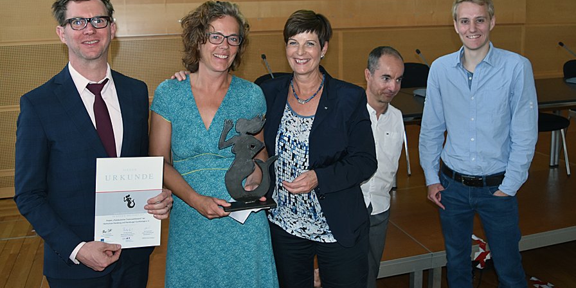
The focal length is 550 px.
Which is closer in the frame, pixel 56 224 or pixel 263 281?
pixel 56 224

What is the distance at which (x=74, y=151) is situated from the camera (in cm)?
185

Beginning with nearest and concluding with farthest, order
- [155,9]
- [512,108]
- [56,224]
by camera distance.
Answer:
[56,224] → [512,108] → [155,9]

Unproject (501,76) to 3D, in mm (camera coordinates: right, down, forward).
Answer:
(1037, -329, 2643)

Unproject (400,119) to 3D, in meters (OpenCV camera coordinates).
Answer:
(0.60, -0.13, 2.91)

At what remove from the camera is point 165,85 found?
84.7 inches

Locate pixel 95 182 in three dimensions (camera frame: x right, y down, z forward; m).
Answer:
(-0.67, 0.13, 1.89)

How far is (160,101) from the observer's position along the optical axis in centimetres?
213

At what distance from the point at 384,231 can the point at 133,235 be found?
4.53ft

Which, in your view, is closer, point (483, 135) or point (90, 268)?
point (90, 268)

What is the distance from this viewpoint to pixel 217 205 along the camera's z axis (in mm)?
2056

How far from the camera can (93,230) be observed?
76.3 inches

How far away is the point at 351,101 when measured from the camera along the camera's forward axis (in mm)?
2245

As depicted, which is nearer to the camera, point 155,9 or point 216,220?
point 216,220

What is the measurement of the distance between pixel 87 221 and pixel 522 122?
201cm

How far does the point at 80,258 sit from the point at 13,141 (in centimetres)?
444

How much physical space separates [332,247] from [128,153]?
2.96ft

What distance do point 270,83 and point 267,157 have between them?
0.33m

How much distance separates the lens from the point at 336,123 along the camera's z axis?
2.22 meters

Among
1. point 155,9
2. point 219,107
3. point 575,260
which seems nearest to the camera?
point 219,107

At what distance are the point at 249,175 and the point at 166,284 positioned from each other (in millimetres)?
574

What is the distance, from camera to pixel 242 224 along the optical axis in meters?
2.19

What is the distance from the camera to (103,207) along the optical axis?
189 centimetres
